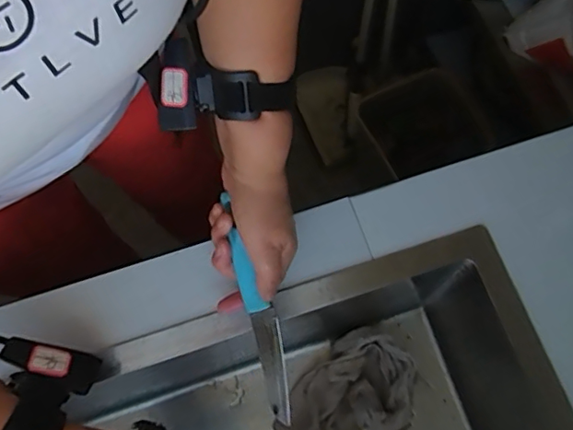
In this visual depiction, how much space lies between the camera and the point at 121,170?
27.38 inches

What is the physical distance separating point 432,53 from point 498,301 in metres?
1.028

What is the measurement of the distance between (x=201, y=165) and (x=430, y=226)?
0.318m

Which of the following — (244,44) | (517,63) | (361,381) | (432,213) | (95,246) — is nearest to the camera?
(244,44)

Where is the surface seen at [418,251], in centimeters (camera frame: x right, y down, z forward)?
(12.3, 3.4, 49.2)

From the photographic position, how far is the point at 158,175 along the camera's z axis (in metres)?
0.710

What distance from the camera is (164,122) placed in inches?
16.22

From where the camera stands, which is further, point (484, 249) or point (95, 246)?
point (95, 246)

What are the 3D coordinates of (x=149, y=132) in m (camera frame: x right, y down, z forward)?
(-0.160, -0.098, 0.626)

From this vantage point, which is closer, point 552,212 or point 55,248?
point 552,212

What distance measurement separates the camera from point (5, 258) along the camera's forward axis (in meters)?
0.570

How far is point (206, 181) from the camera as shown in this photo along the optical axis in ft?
2.435

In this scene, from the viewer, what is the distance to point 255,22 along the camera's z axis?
363 mm

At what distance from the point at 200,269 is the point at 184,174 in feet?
0.879

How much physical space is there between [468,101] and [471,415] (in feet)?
2.436

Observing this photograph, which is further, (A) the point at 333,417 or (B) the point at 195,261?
(A) the point at 333,417

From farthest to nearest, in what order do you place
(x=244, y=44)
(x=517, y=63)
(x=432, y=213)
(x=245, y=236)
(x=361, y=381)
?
1. (x=517, y=63)
2. (x=361, y=381)
3. (x=432, y=213)
4. (x=245, y=236)
5. (x=244, y=44)

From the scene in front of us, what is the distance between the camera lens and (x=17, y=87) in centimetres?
20.3

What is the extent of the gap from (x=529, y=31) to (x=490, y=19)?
8.7 centimetres

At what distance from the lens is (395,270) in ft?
1.607

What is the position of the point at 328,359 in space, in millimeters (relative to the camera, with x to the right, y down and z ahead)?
(49, 168, 631)

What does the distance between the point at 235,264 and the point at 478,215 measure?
0.868ft

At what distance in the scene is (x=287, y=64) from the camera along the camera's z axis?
387 mm
